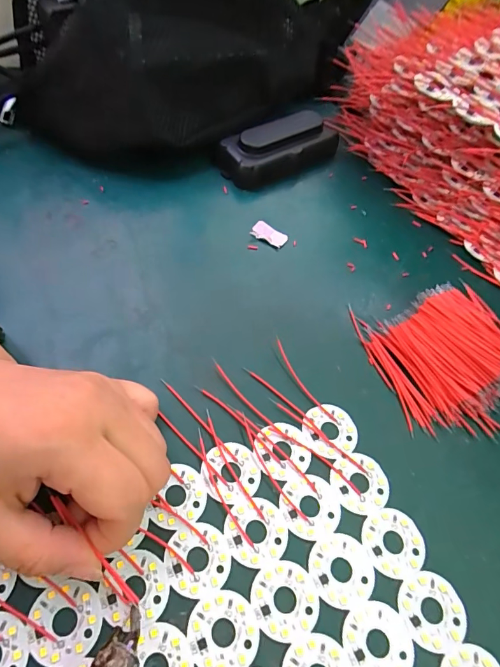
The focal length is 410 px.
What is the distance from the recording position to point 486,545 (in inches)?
8.55

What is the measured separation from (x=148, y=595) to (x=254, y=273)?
7.84 inches

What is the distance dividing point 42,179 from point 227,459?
264 millimetres

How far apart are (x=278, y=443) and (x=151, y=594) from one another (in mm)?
95

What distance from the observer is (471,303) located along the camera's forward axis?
29.8cm

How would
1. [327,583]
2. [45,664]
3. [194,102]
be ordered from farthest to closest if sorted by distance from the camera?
1. [194,102]
2. [327,583]
3. [45,664]

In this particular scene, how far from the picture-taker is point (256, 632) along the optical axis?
0.181 m

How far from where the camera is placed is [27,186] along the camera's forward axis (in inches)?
12.29

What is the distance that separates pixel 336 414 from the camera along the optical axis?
24.3 cm

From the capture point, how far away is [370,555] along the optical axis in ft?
0.674

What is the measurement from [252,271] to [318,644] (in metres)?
0.213

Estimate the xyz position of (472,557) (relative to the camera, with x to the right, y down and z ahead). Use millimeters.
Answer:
(110, 112, 213)

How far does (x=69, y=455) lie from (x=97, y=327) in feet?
0.382

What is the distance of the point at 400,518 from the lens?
0.217 metres

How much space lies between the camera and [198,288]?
277 mm

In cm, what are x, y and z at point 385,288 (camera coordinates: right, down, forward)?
(9.6, -3.2, 30.3)

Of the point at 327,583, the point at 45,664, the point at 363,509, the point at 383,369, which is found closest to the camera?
the point at 45,664

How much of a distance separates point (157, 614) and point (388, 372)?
0.182 meters

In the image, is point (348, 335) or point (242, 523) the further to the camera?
point (348, 335)

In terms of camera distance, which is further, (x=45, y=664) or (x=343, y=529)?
(x=343, y=529)

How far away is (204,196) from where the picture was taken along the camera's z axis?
0.320 metres

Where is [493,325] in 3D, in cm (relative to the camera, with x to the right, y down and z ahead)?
(16.2, -0.5, 28.7)

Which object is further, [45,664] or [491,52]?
[491,52]
